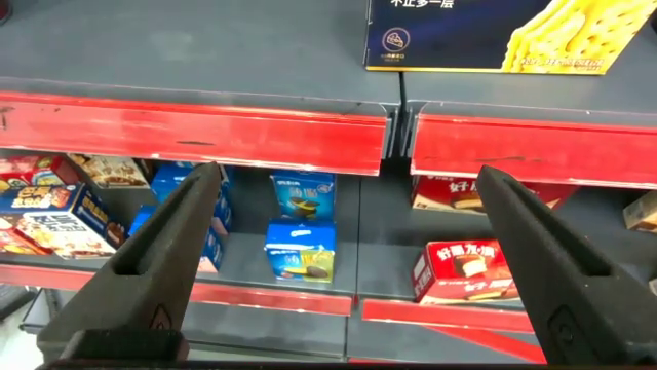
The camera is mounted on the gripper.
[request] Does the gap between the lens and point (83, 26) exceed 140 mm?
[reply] yep
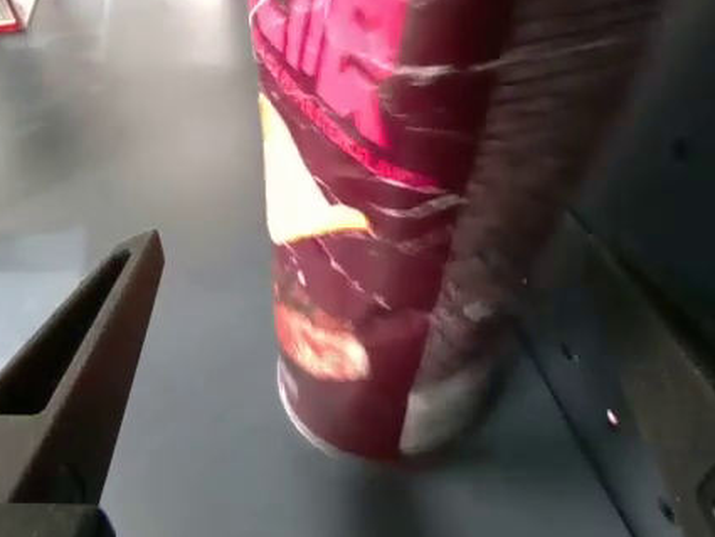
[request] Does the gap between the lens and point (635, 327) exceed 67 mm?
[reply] yep
